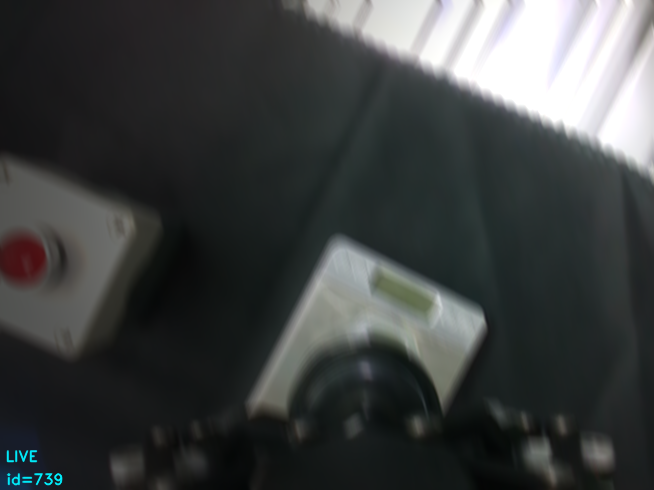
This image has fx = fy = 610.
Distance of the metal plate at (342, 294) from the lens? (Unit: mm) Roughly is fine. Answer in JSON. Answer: {"value_mm": 372}
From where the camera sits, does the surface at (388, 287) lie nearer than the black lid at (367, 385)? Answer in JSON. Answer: {"value": false}
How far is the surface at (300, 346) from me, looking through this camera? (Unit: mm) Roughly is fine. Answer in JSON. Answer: {"value_mm": 372}
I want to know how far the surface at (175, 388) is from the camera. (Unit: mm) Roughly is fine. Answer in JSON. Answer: {"value_mm": 388}
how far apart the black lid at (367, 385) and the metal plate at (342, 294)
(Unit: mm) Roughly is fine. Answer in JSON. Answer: {"value_mm": 140}
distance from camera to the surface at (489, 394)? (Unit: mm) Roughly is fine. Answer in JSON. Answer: {"value_mm": 377}
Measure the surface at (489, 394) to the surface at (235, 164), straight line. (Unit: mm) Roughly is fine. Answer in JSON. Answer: {"value_mm": 213}
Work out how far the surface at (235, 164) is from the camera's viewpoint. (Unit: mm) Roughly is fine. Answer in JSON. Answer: {"value_mm": 386}
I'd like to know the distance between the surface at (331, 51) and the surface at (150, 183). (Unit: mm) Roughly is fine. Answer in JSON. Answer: {"value_mm": 139}
